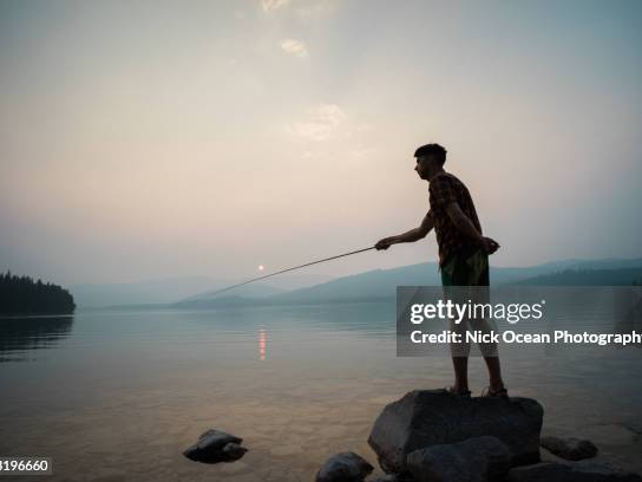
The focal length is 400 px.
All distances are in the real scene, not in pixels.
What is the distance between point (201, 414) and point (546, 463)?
21.0 feet

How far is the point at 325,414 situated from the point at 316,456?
233cm

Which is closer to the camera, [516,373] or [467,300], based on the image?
[467,300]

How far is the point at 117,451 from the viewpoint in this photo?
604 centimetres

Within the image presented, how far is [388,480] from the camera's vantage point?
170 inches

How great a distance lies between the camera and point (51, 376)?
14.5 metres

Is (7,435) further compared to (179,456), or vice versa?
(7,435)

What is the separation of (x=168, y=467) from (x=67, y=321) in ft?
268

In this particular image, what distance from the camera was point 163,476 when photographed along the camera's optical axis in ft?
16.5

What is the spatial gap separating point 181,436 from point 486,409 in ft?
15.8

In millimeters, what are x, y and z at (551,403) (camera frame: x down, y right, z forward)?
(3318, 4720, 8099)

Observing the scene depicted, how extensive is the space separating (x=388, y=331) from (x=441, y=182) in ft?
86.8

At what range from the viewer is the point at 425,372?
12.3 metres

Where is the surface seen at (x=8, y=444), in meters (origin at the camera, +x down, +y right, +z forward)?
(3.33, -5.09, 6.72)

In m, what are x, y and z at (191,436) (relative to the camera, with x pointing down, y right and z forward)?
(3.20, -2.11, 6.66)

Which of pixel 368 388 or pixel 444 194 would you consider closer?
pixel 444 194

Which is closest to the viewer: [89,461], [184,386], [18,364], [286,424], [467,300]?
[467,300]

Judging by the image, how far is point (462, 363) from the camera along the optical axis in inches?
193

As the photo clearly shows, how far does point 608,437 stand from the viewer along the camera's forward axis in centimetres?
578

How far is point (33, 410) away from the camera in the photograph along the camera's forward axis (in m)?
9.27

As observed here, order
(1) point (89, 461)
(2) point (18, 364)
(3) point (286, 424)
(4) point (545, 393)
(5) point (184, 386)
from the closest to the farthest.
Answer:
(1) point (89, 461), (3) point (286, 424), (4) point (545, 393), (5) point (184, 386), (2) point (18, 364)

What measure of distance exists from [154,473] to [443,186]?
5132mm

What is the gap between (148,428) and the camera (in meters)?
7.27
